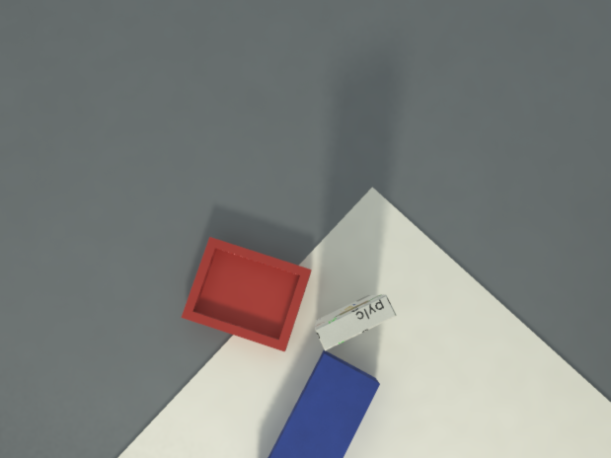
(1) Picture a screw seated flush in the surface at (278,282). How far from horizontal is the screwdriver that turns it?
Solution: About 90°
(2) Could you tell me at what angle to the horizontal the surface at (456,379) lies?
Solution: About 0°
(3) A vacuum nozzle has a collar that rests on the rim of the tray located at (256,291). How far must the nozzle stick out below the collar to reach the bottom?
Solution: About 8 mm
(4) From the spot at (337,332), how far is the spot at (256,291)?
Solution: About 124 mm
